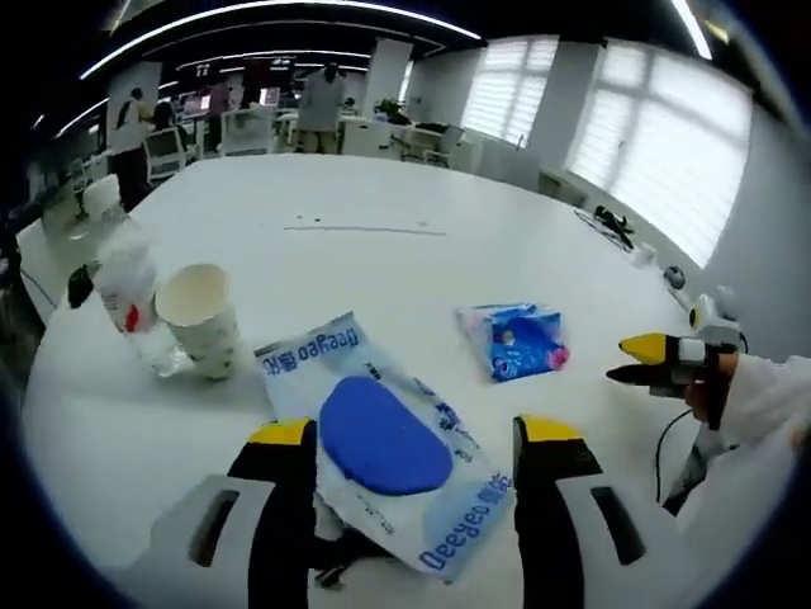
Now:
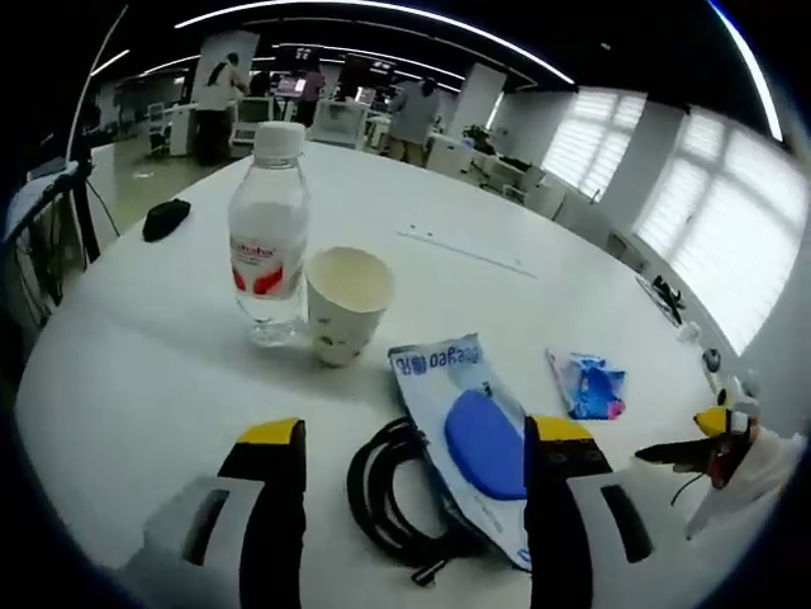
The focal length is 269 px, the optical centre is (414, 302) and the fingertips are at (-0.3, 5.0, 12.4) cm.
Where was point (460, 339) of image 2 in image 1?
[328, 324]
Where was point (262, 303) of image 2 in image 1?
[141, 339]
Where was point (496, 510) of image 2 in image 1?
[386, 509]
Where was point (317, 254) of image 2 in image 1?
[170, 279]
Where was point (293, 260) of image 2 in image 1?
[138, 295]
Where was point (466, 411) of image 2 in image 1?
[345, 401]
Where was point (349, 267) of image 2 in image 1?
[180, 284]
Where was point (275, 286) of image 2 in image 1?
[138, 321]
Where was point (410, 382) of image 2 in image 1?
[279, 381]
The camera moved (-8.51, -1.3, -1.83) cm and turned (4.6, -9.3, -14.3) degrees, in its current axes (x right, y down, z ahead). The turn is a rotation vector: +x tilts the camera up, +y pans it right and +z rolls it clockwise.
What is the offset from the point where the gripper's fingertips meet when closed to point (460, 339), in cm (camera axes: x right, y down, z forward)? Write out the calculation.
In image 1: (328, 324)
Lens distortion: small
Corrected for the turn = (328, 324) rotated by (-4.6, 9.3, 14.3) degrees = (368, 328)
Shift in x = 368 - 460 = -92 px
Pixels from centre = 368 - 414 = -46 px
Depth = (focal length · move right - pixels from centre · move ahead) / shift = (269 · (-8.51) - (-46) · (-1.83)) / (-92) = (-2289.19 - 84.18) / (-92) = -2373.37 / (-92) = 25.8 cm
Right of the camera = (x - centre x) · depth / focal length = (460 - 414) · 25.8 / 269 = 4.4 cm
Down from the camera = (y - centre y) · depth / focal length = (339 - 302) · 25.8 / 269 = 3.5 cm
From the fingertips = (right, down, depth) - fingertips = (4.4, 3.5, 25.8) - (-0.3, 5.0, 12.4) = (4.7, -1.5, 13.4) cm
Between the fingers? no
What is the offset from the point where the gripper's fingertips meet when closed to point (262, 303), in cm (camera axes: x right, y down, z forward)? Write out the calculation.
In image 1: (141, 339)
Lens distortion: too large to triangulate
Depth by eye ≈ 17.2 cm
Right of the camera ≈ -11.0 cm
Down from the camera ≈ 0.1 cm
From the fingertips = (right, down, depth) - fingertips = (-11.0, 0.1, 17.2) - (-0.3, 5.0, 12.4) = (-10.7, -4.9, 4.8) cm
Between the fingers? no
